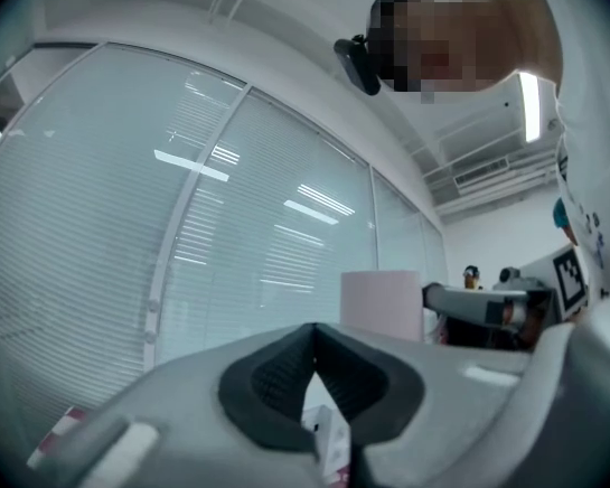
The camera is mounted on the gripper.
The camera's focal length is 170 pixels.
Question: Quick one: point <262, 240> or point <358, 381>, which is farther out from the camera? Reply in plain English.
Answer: It would be point <262, 240>.

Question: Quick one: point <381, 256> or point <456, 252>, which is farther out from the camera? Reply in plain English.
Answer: It would be point <456, 252>.

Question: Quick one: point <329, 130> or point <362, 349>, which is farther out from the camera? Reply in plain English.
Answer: It would be point <329, 130>.

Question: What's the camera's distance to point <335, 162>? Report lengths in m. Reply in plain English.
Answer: Point <335, 162> sits about 1.129 metres away.

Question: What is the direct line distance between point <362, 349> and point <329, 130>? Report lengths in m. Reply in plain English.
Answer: I'd say 1.459 metres.

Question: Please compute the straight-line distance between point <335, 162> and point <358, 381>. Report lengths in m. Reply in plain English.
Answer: It comes to 1.260 metres.

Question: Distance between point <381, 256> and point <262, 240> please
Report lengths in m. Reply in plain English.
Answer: Close to 0.910 metres.

